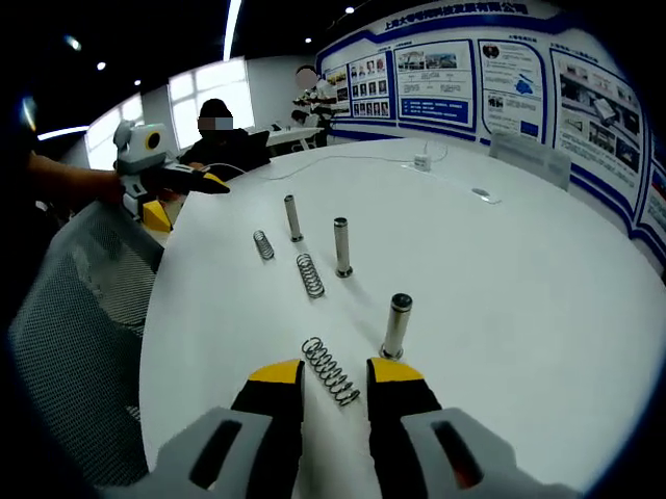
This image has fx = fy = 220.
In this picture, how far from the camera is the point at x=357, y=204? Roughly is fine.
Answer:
The depth is 34cm.
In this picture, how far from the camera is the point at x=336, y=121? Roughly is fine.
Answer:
The depth is 376cm.
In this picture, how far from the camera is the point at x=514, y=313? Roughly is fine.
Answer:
The depth is 15cm.
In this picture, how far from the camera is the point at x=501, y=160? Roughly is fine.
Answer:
The depth is 71cm.
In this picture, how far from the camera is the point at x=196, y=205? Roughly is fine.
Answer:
The depth is 45cm.
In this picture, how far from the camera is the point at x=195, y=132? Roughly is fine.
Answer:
The depth is 317cm.
